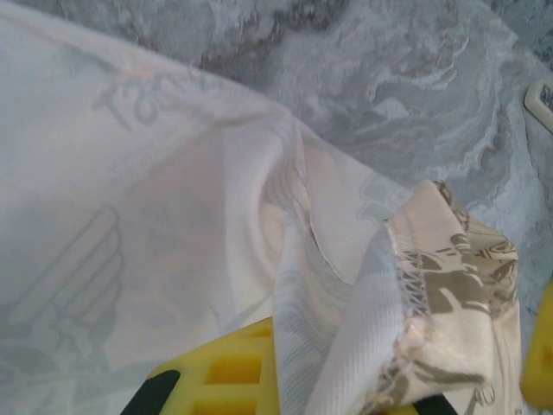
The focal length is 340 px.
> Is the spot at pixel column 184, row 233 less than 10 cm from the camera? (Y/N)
N
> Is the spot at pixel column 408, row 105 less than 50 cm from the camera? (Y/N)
Y
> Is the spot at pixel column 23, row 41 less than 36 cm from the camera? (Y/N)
Y
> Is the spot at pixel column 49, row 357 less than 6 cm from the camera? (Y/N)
N
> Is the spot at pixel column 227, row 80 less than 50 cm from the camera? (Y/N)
Y
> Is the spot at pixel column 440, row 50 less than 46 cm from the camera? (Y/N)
Y
